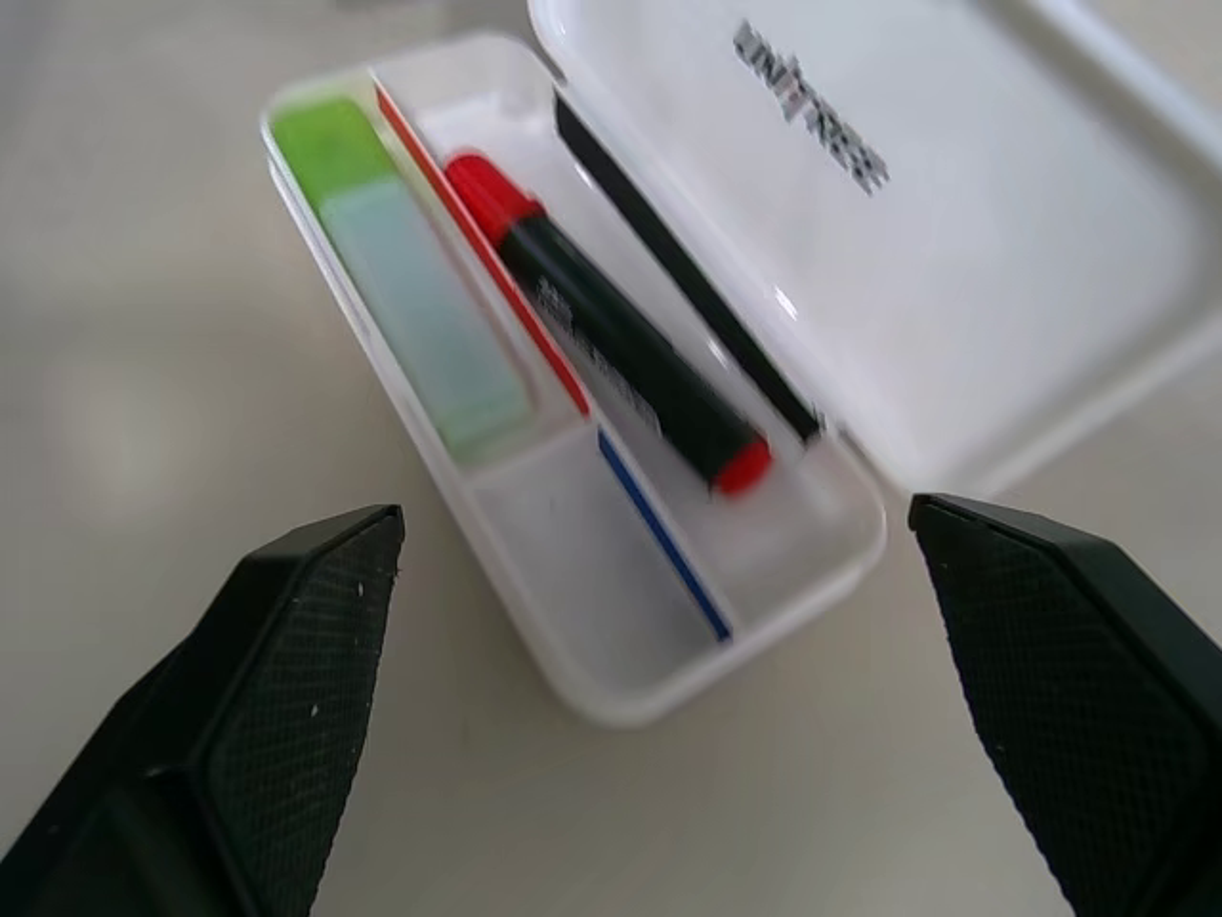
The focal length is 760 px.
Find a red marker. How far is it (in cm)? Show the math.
Position in the image: (562, 281)
Edge pixels: (579, 345), (626, 300)
Size in pixels = sqrt((626 - 579)^2 + (345 - 300)^2) = 65 px
True size: about 1.7 cm
Depth = focal length * true size / size in pixels = 760 * 1.7 / 65 = 19.9 cm
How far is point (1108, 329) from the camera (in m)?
0.141
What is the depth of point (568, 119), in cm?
23.0
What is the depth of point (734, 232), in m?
0.204
